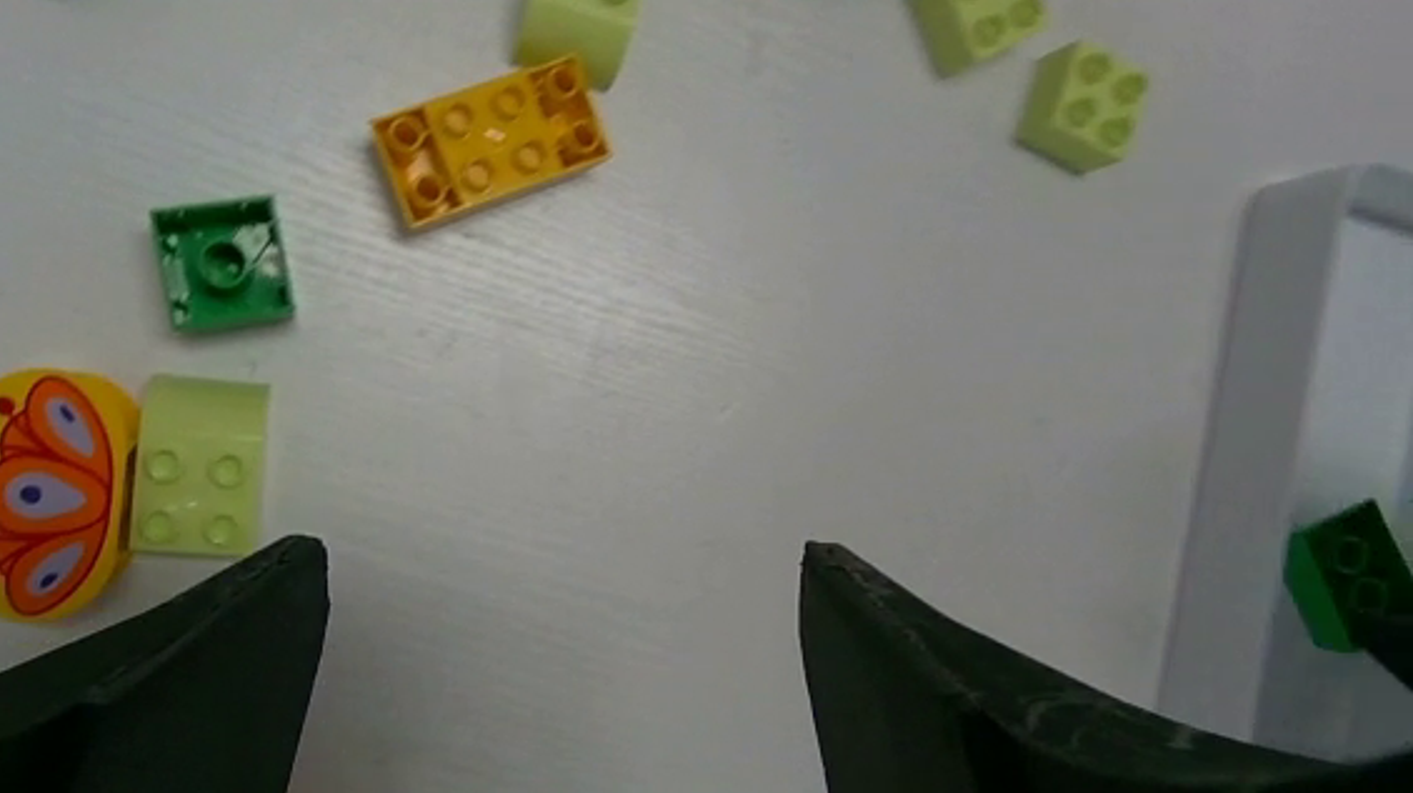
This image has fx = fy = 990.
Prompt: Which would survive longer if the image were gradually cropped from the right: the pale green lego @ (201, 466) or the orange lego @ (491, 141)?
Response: The pale green lego.

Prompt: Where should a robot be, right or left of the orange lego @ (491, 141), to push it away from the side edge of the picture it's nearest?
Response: Left.

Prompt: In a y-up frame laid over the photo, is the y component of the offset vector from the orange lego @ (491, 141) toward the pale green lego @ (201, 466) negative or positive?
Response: Negative.

